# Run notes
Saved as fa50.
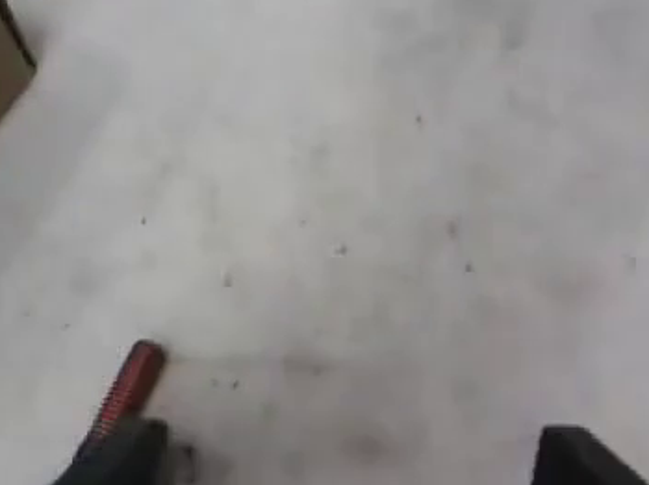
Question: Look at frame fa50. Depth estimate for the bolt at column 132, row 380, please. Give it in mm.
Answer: 233 mm.

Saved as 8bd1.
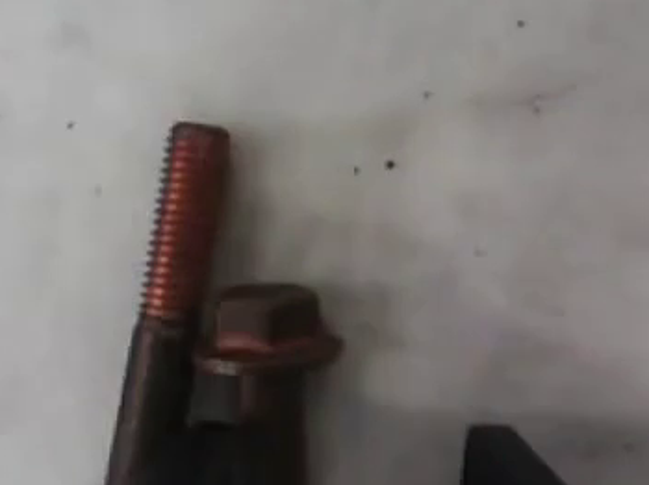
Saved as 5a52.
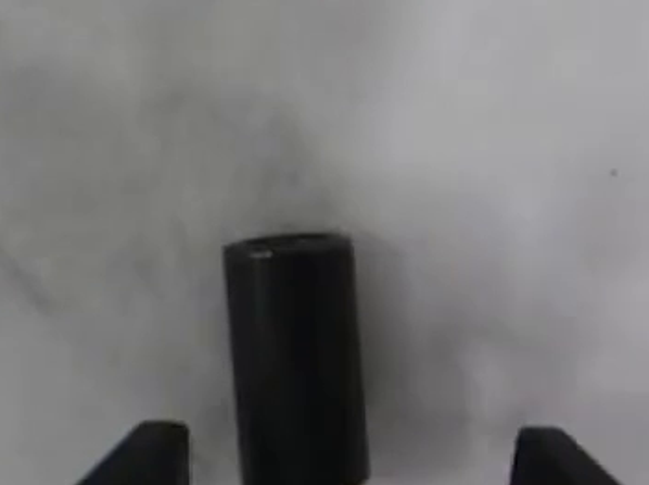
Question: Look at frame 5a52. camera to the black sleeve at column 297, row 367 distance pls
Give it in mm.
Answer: 118 mm.

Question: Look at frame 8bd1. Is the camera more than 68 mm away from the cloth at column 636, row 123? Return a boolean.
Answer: True

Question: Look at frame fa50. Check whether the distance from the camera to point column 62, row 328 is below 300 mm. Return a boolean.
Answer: True

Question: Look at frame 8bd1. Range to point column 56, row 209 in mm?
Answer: 141 mm.

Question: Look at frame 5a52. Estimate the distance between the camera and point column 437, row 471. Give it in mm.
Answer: 136 mm.

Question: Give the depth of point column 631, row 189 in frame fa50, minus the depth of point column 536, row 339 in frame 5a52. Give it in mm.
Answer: 116 mm.

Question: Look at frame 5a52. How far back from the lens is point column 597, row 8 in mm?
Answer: 132 mm.

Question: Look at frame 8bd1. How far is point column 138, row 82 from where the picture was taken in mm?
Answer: 138 mm.

